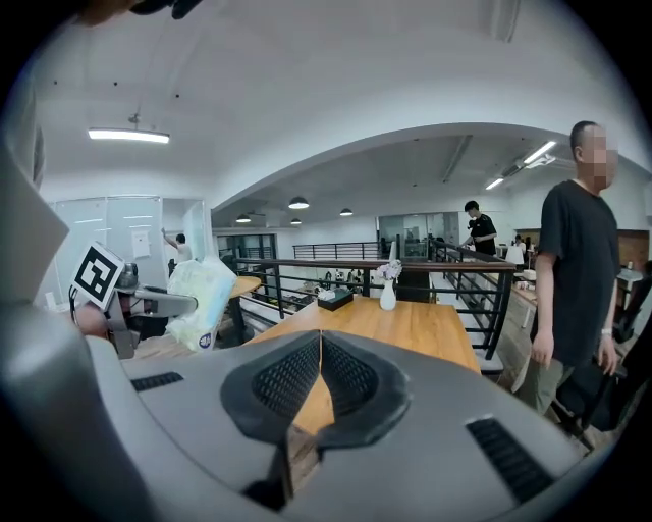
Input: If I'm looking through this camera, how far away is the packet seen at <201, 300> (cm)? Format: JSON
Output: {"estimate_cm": 20.2}
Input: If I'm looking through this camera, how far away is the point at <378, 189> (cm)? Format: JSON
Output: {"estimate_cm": 636.8}
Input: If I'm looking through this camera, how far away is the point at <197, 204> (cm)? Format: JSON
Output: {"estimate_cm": 290.3}
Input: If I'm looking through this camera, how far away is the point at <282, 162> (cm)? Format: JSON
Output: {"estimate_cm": 172.1}
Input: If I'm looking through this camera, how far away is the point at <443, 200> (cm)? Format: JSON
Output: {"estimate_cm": 540.5}
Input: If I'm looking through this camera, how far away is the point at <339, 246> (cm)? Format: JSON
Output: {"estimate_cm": 789.7}
